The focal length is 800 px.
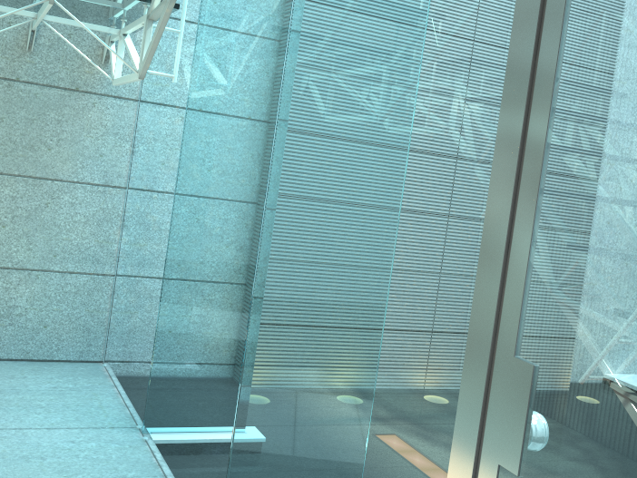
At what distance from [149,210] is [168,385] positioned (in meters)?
0.82

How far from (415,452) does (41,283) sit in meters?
2.74

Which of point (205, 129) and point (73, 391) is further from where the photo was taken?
point (73, 391)

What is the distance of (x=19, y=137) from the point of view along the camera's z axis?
3.51 meters

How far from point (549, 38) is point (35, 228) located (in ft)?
9.82

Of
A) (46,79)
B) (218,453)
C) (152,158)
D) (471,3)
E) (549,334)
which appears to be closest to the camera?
(549,334)

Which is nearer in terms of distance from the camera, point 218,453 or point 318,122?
point 318,122

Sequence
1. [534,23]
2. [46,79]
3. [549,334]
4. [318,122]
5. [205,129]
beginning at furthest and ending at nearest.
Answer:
[46,79] > [205,129] > [318,122] > [534,23] > [549,334]

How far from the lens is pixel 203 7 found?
2.76 metres

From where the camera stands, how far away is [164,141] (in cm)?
309

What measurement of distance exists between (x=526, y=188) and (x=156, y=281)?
2.11 m

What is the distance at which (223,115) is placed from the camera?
2.40 meters

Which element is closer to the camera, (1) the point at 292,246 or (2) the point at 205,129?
(1) the point at 292,246

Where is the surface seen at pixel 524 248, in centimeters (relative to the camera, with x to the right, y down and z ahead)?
(27, 1, 104)

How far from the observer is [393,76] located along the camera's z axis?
56.6 inches

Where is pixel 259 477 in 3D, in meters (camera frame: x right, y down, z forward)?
(-0.13, 0.53, 1.85)

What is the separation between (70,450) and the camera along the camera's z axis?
2.70 m

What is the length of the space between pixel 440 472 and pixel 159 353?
1.78 meters

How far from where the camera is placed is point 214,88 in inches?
99.3

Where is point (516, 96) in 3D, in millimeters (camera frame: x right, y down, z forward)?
(271, -195, 1079)

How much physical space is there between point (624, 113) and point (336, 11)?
3.04 ft

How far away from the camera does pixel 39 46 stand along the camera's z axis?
11.5 feet

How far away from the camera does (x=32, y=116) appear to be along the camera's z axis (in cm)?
352
